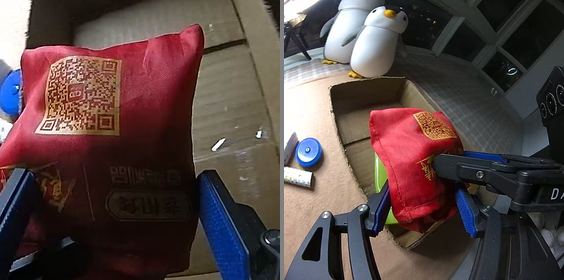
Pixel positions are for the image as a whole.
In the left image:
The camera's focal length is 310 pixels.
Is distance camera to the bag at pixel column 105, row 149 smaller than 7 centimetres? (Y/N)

N

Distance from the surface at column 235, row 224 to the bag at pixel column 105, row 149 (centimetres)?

Approximately 5.3 centimetres.

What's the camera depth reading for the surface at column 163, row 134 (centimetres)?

Maybe 11.6 centimetres.

